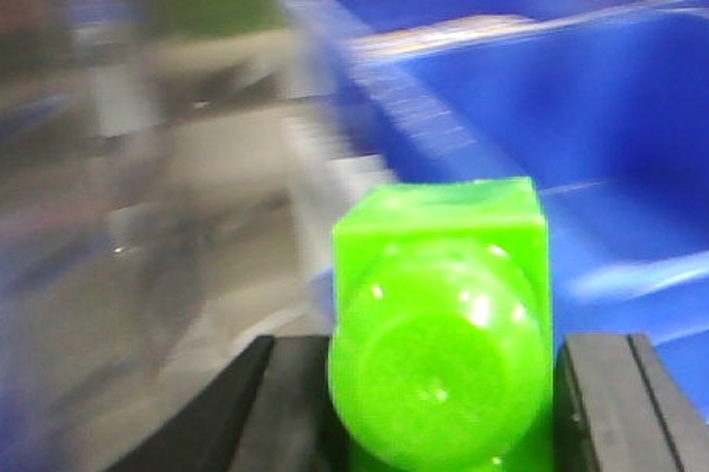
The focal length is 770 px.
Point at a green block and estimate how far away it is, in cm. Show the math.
Position in the image: (441, 360)
Edges: (330, 382), (552, 375)
Size in the image = sqrt((552 - 330)^2 + (382 - 375)^2) = 222 px
Physical size ≈ 2.8 cm
Distance from the camera = focal length * physical size / size in the image = 770 * 2.8 / 222 = 9.7 cm
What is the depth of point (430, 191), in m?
0.119
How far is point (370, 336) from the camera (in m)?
0.089
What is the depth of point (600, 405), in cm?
8.9
